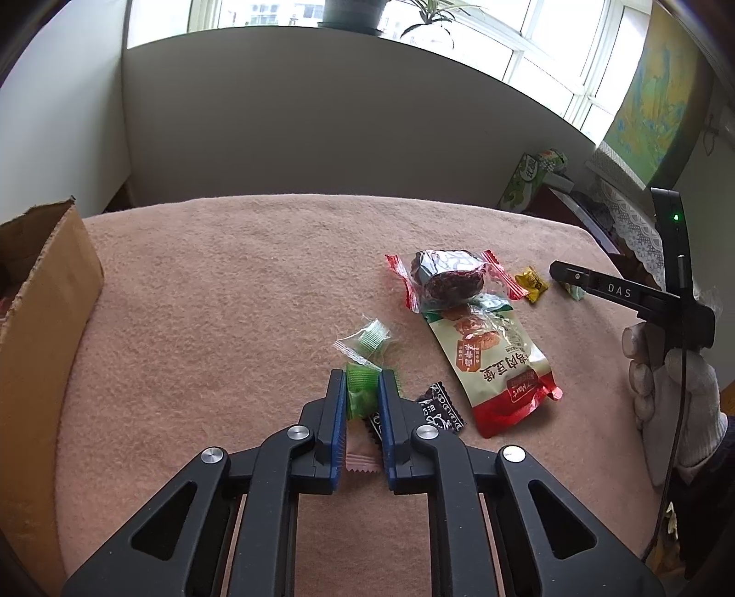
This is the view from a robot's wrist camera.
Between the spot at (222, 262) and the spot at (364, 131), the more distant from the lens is the spot at (364, 131).
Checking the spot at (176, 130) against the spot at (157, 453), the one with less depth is the spot at (157, 453).
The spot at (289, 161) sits 0.593 meters from the camera.
